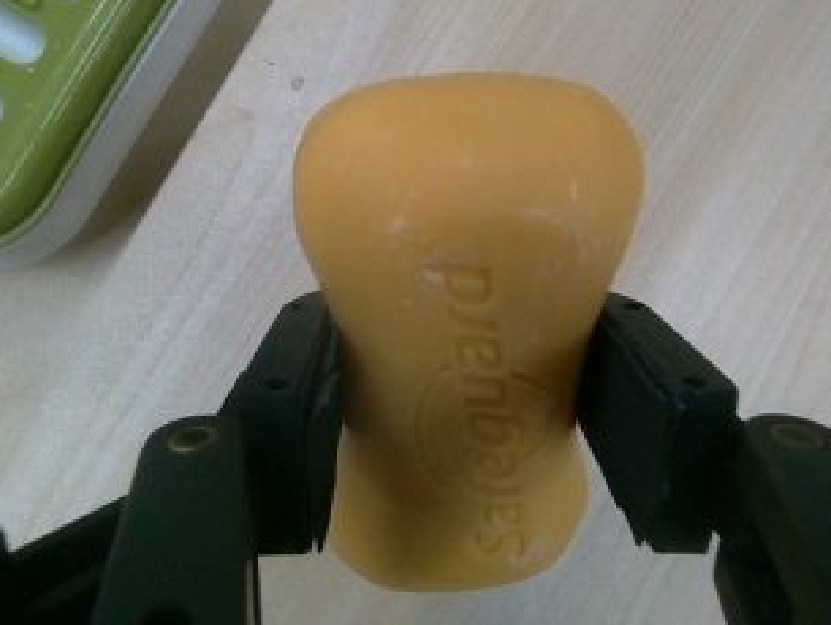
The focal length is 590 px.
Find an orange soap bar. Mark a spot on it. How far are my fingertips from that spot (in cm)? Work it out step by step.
Where the fingertips would meet: pixel (455, 338), depth ≈ 11.4 cm
Orange soap bar: pixel (465, 172), depth ≈ 7.0 cm
Ahead = object depth - fingertip depth = 7.0 - 11.4 = -4.4 cm
Right of the fingertips ≈ -0.2 cm
Down from the fingertips ≈ -2.2 cm
Total distance = sqrt(ahead^2 + right^2 + down^2) = sqrt((-4.4)^2 + (-0.2)^2 + (-2.2)^2) = 4.9 cm
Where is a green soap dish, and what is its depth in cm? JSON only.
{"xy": [4, 72], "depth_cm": 12.7}
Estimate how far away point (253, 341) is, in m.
0.141
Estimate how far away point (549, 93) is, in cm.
7.6
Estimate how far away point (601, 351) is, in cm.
8.8
